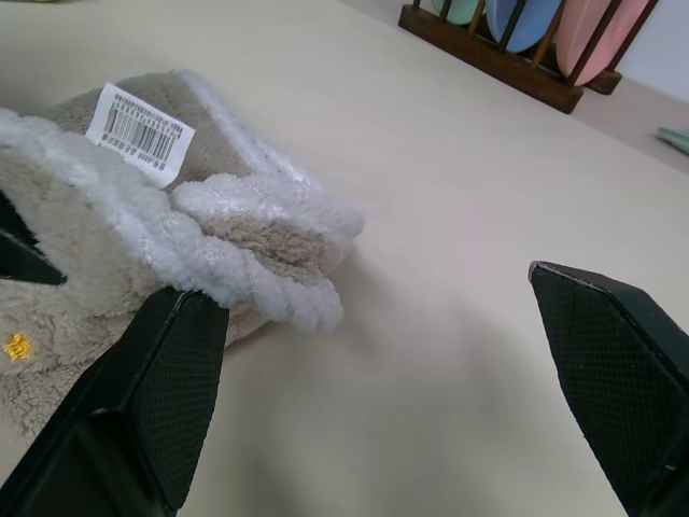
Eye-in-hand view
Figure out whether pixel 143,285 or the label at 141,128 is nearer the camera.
pixel 143,285
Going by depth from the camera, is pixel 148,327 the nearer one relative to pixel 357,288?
yes
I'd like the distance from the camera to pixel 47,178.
8.8 centimeters
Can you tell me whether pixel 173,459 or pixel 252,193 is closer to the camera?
pixel 173,459
